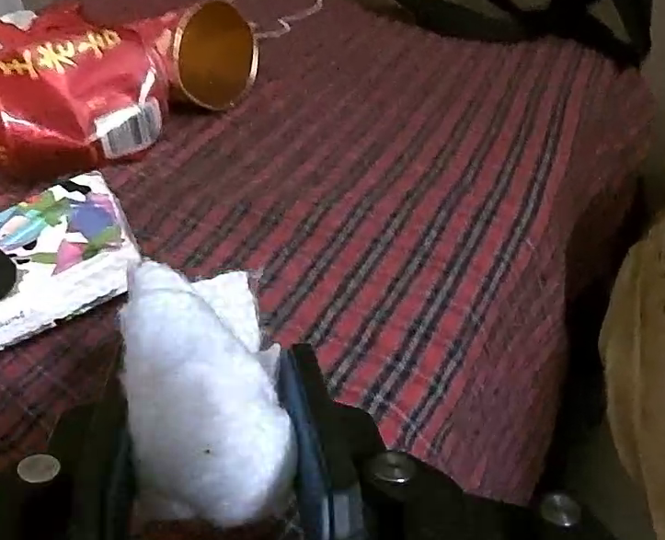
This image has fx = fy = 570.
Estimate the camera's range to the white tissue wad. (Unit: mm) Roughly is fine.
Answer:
Approximately 88 millimetres.
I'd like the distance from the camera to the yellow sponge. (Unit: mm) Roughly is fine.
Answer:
I'd need a view that shows the yellow sponge, and this one doesn't.
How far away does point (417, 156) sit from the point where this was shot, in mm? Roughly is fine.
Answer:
Depth: 283 millimetres.
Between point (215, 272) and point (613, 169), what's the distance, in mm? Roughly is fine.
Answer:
They're about 264 millimetres apart.
